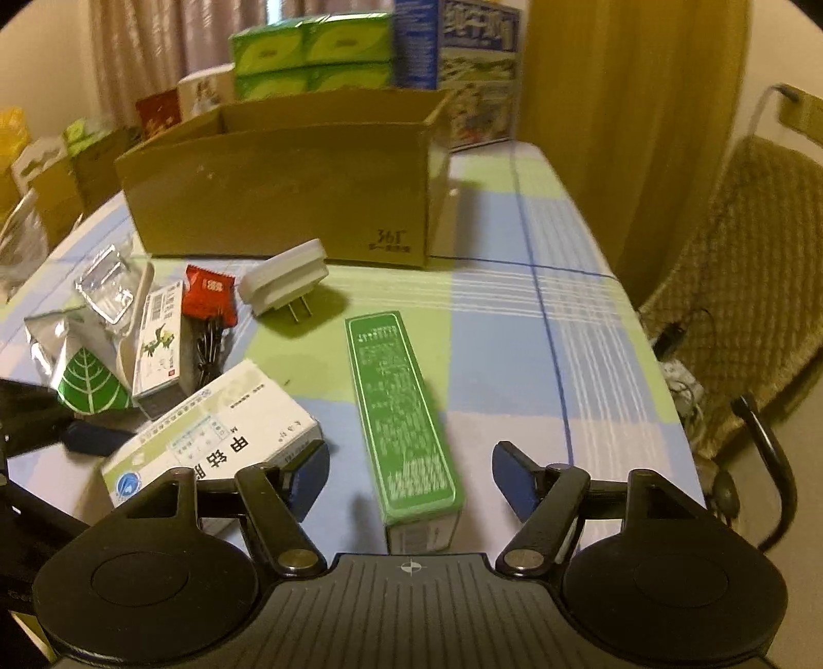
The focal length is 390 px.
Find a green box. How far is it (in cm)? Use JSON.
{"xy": [398, 406], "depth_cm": 15.7}
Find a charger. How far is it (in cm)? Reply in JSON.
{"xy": [286, 280], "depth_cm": 25.3}
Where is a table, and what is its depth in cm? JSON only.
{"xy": [514, 247], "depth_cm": 36.6}
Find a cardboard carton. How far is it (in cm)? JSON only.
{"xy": [288, 186], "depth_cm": 28.6}
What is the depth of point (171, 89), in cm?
47.1
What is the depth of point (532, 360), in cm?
25.9
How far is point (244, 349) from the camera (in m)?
0.26
